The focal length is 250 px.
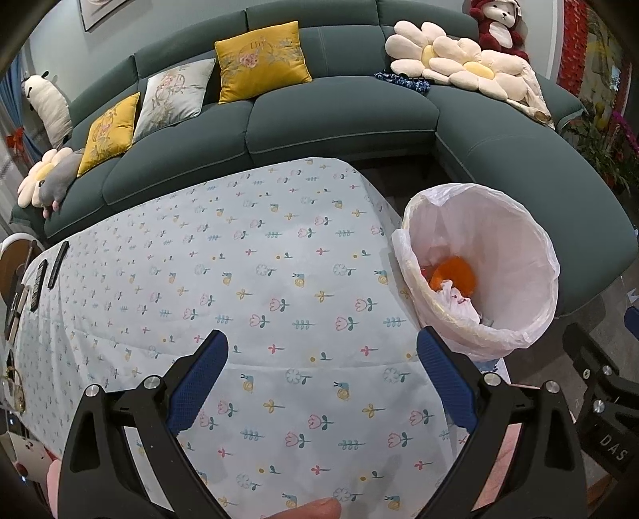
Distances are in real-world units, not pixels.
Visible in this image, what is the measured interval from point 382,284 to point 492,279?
0.883 ft

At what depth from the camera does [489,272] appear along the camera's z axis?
1.263ft

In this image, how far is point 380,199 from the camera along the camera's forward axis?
1.562ft

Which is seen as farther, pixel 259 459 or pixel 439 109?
pixel 439 109

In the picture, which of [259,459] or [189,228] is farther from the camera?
[189,228]

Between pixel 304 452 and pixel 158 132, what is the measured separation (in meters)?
1.214

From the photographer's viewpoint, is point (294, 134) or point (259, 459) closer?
point (259, 459)

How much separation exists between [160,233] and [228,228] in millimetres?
149

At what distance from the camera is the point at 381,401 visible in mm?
204

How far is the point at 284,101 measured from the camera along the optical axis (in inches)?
30.61

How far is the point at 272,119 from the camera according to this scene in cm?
72.4

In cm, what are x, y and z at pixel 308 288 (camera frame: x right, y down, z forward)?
(-1.4, 3.4, 28.5)

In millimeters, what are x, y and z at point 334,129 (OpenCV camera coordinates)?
(45, -426, 727)

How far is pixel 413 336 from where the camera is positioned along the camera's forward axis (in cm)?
23.5

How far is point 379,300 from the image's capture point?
0.871 feet

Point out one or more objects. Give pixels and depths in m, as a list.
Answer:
- floral tablecloth (239, 279): 0.303 m
- green sectional sofa (340, 116): 0.713 m

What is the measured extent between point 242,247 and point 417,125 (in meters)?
0.755

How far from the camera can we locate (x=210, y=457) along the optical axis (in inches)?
6.92
